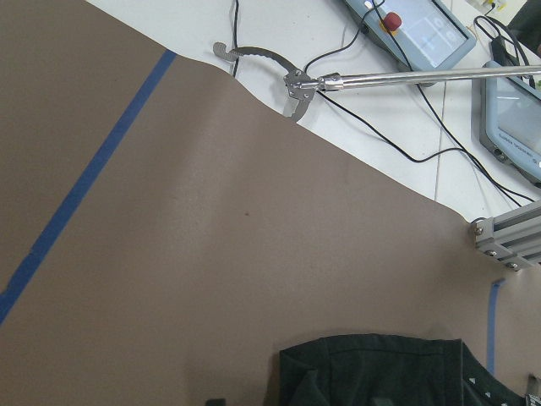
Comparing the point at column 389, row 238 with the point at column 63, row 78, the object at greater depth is the point at column 389, row 238.
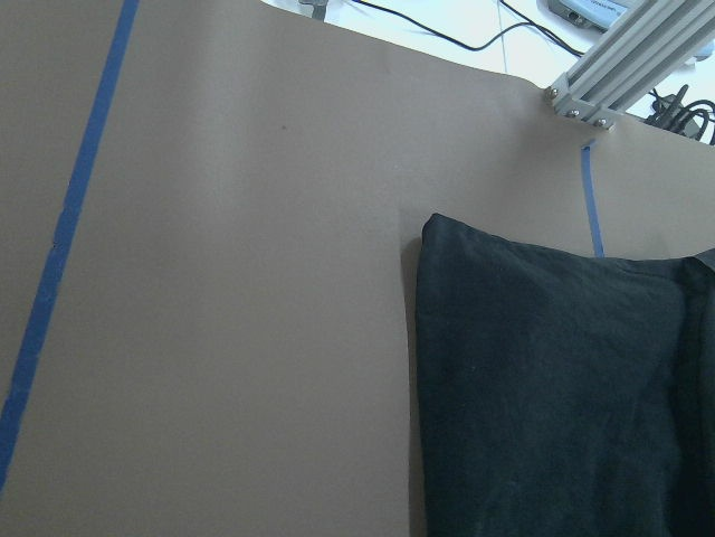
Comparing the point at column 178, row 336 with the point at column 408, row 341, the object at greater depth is the point at column 408, row 341.
